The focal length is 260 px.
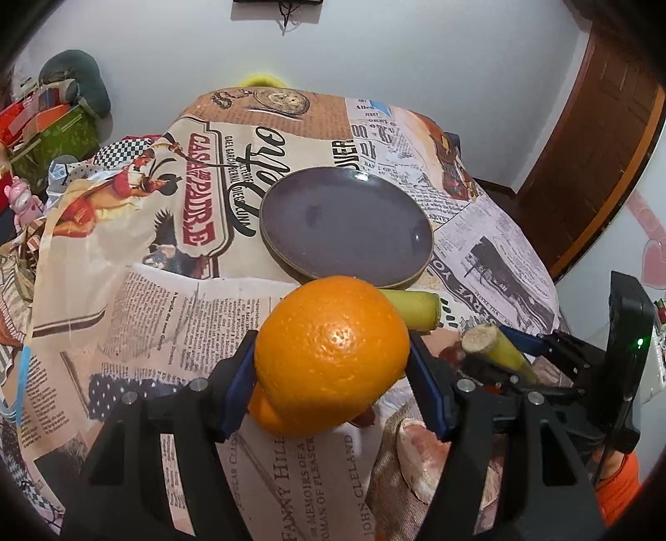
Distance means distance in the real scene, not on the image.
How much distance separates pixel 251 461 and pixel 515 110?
6.969 ft

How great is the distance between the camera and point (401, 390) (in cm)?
17.7

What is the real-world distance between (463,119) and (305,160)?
58.08 inches

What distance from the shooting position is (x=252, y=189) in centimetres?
29.8

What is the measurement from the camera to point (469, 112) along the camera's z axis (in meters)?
1.24

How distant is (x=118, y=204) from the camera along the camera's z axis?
206 millimetres

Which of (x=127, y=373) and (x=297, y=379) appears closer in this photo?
(x=297, y=379)

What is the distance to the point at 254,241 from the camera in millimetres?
243

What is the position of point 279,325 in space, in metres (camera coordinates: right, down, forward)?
(-0.019, 0.020, 0.085)

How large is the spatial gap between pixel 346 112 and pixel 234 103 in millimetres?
253

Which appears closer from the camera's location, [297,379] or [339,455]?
[297,379]

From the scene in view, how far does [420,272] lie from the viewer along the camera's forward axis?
0.795 ft

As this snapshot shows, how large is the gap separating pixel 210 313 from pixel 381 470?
0.18 meters

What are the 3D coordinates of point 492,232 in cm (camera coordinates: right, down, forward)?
(25.2, -5.7, 34.9)

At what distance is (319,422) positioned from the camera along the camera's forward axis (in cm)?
8.5

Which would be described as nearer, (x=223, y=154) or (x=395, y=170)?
(x=223, y=154)

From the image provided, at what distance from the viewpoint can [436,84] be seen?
109.1 cm

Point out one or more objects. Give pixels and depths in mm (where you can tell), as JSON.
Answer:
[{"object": "wooden door", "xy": [583, 158]}, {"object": "purple plate", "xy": [346, 223], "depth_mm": 288}]
